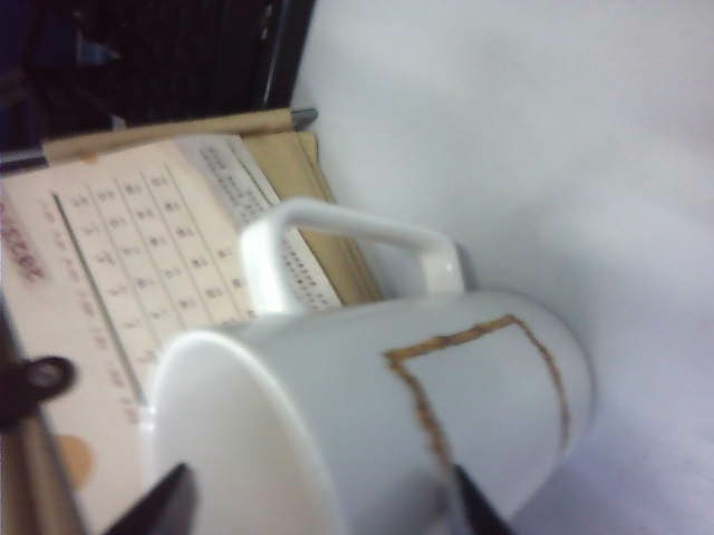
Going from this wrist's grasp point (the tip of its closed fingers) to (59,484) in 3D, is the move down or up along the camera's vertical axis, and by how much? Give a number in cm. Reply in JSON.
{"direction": "down", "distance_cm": 3.0}

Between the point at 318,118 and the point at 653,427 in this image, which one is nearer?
the point at 653,427

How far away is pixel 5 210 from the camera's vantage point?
0.610ft

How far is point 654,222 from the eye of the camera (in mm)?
155

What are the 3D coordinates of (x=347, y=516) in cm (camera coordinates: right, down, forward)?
(-0.3, 4.2, 8.6)

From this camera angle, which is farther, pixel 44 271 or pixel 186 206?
pixel 186 206

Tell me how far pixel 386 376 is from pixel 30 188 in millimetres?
165

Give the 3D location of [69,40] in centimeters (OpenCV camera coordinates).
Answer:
(-19.8, -15.3, 33.9)

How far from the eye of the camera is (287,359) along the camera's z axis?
0.097m

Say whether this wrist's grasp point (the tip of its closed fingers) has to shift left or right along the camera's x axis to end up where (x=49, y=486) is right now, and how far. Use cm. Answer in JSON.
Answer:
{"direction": "left", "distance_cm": 9.1}

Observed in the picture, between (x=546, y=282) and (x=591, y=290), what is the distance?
0.016 meters

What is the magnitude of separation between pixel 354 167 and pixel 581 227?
4.39 inches

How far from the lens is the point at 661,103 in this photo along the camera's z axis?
150mm

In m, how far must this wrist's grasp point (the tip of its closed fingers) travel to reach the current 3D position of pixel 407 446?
0.018

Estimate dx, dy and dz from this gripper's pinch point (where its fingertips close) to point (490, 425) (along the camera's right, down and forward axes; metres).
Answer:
(0.038, -0.002, 0.022)

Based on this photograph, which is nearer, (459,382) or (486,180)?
(459,382)

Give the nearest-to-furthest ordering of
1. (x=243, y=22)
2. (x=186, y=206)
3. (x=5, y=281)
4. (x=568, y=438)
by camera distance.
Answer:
(x=568, y=438) → (x=5, y=281) → (x=186, y=206) → (x=243, y=22)

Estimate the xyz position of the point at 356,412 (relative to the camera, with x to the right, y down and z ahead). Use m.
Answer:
(-0.002, 0.027, 0.096)

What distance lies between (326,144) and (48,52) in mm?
220

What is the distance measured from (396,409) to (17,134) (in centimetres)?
34.0

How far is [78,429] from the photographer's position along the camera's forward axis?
164 mm

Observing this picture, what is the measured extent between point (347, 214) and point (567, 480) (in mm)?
124

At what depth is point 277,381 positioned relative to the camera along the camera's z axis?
9.2cm

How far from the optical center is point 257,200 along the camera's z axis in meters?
0.221

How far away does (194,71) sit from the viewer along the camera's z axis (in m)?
0.265

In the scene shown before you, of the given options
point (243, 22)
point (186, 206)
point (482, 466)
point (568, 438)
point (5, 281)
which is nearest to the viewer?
point (482, 466)

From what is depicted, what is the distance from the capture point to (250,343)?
98mm
